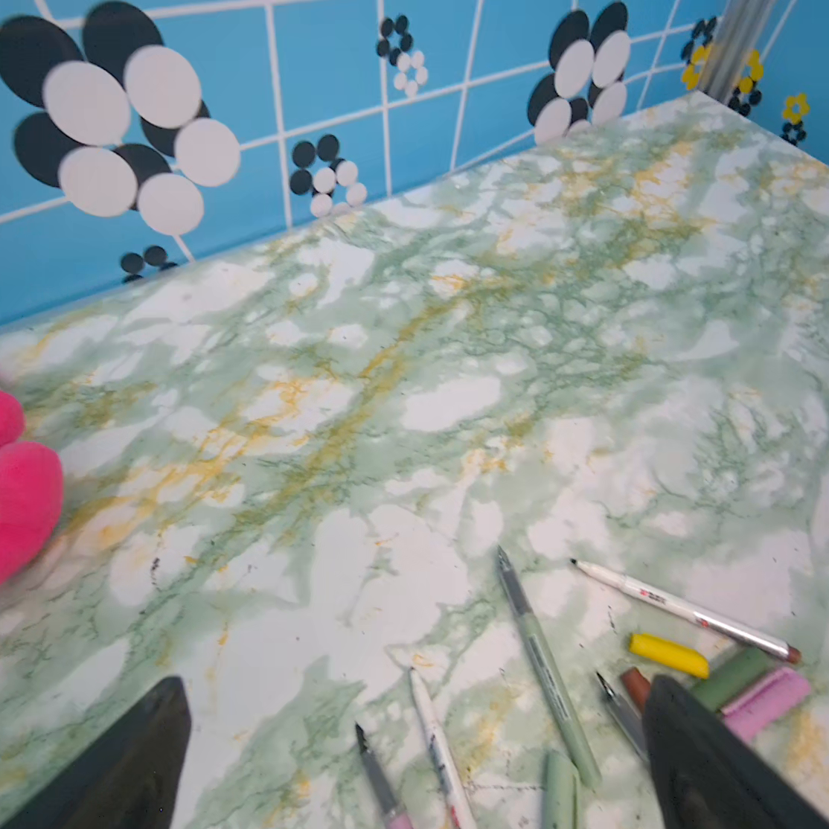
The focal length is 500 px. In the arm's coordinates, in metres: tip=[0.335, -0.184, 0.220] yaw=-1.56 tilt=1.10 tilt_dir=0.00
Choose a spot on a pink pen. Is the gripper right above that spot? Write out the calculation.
Pink pen: pixel (398, 819)
Going straight down, the gripper lands at: (405, 772)
Error right in the image ≈ -0.004 m
Error up in the image ≈ -0.018 m
Image right, in the arm's axes = (cos(yaw), sin(yaw)) = (cos(-1.56), sin(-1.56)) = (0.011, -1.000)
Image up, in the arm's axes = (-sin(yaw), cos(yaw)) = (1.000, 0.011)
Move = error right × image right + error up × image up = -0.004 × (0.011, -1.000) + (-0.018) × (1.000, 0.011) = (-0.018, 0.004) m
New position = tip + move = (0.335, -0.184) + (-0.018, 0.004) = (0.317, -0.180) m
Distance to move = √((-0.018)² + 0.004²) = 0.018 m
Lined up (within 0.02 m)? 0.018 < 0.02, so yes
